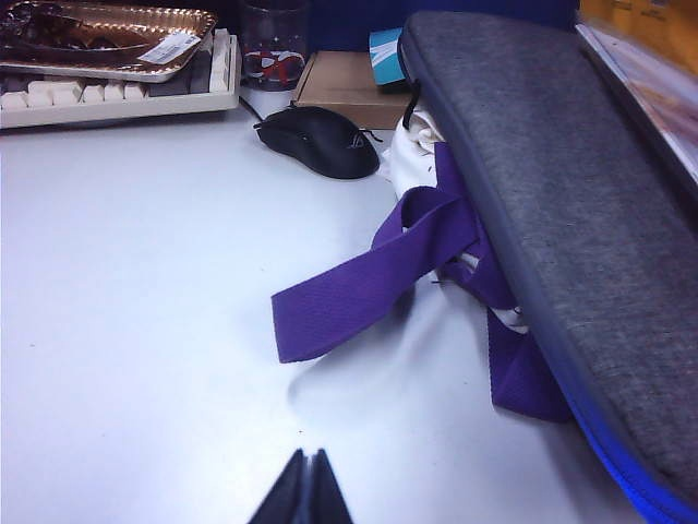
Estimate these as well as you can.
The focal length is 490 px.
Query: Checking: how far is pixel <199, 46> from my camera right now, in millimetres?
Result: 501mm
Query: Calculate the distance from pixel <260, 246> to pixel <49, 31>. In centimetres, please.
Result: 38.9cm
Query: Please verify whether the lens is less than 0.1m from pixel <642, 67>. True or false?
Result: false
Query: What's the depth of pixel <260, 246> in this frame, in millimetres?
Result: 360mm
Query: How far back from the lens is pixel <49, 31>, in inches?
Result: 20.9in
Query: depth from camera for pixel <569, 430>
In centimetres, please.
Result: 24.4cm
